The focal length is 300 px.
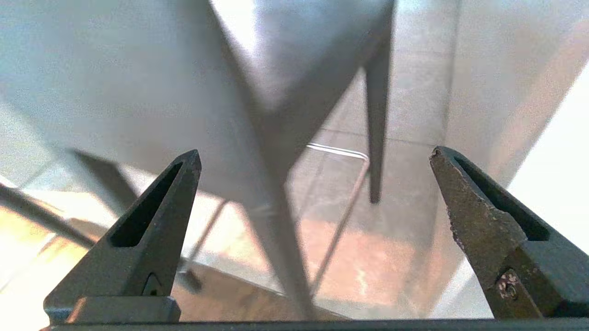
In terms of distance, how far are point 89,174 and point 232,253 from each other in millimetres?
469

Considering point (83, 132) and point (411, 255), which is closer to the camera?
point (83, 132)

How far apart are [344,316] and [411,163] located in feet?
1.757

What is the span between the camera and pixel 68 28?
7.55 inches

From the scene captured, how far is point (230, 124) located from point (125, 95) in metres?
0.087

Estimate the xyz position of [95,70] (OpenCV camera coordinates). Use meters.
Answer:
(-0.150, -0.071, 0.215)

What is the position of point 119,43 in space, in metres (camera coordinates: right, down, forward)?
(-0.112, -0.076, 0.182)

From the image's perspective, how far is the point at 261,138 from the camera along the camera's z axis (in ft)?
0.810

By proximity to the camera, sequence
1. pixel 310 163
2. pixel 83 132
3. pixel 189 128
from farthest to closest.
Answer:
pixel 310 163
pixel 83 132
pixel 189 128

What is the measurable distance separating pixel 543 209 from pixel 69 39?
0.434 m

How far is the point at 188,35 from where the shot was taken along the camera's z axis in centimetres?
16.6

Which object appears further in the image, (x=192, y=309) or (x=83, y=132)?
(x=192, y=309)

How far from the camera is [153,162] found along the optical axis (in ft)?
0.978

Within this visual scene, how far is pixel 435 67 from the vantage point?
1341 mm

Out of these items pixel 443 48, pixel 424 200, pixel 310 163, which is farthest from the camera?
pixel 443 48

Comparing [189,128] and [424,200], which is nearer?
[189,128]

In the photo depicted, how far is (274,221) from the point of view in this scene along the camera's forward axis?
1.037ft

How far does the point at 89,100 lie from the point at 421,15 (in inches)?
73.37

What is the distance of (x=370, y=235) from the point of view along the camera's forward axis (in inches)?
33.02

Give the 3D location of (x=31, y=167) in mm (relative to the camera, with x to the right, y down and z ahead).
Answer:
(-1111, 6, 1209)

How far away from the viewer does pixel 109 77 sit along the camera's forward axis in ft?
0.706

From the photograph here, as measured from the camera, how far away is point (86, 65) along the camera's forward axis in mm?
216

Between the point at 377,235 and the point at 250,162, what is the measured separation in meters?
0.674
